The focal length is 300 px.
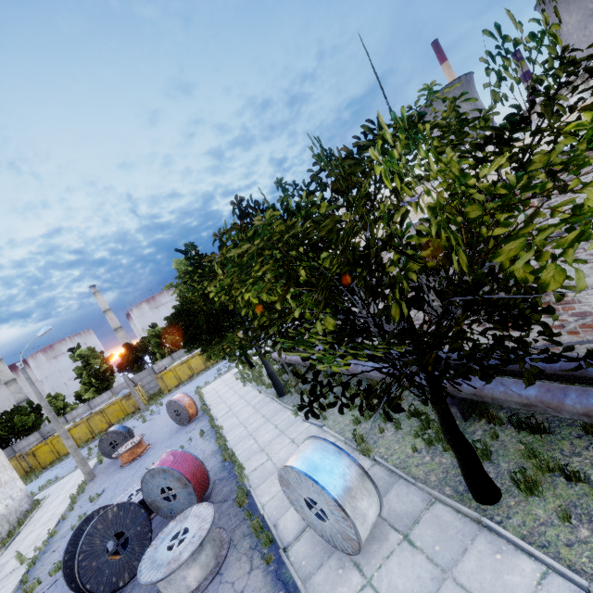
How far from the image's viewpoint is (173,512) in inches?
393

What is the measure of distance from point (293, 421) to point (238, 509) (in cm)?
411

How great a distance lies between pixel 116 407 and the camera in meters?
34.8

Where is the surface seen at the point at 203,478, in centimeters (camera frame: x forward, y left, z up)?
(1016, 319, -624)

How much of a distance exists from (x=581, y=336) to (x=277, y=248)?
8.54 meters

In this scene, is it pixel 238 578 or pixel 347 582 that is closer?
pixel 347 582

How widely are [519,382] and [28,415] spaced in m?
54.5

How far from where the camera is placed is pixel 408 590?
16.0 feet

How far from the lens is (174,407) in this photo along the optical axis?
19953 mm

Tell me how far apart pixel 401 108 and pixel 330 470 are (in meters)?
5.91

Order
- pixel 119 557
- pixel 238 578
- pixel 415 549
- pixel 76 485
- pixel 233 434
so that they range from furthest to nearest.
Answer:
pixel 76 485 → pixel 233 434 → pixel 119 557 → pixel 238 578 → pixel 415 549

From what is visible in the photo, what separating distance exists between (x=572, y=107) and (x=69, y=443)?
26562 millimetres

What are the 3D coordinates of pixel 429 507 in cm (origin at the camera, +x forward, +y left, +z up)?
(601, -270, -427)

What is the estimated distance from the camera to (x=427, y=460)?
7.11m

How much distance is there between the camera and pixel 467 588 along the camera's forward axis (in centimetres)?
451

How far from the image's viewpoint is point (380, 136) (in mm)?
3326

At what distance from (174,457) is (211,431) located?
21.6ft

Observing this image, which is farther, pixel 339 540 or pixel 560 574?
pixel 339 540

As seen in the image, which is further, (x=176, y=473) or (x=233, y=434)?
(x=233, y=434)

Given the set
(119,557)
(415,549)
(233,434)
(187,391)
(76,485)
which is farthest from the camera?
(187,391)

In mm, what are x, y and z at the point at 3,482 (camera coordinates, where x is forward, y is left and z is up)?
(19031, 18823, -11924)

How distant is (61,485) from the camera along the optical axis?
2228cm

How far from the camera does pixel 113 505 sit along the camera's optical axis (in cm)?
885
